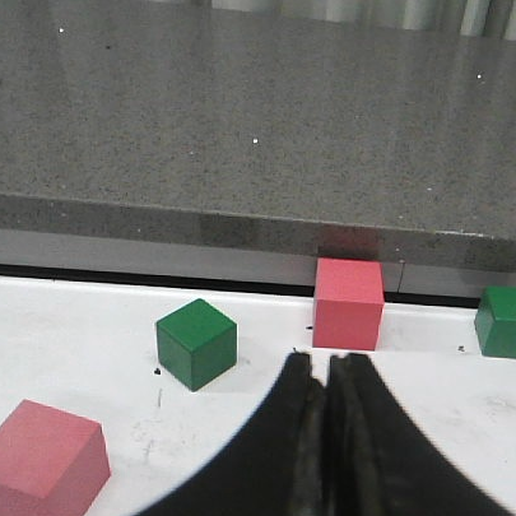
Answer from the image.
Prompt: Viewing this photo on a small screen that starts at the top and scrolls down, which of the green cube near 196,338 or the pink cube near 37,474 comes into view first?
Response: the green cube

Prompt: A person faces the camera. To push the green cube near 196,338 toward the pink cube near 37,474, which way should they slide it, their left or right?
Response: right

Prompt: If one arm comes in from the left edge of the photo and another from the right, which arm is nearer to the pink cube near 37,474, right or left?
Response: left

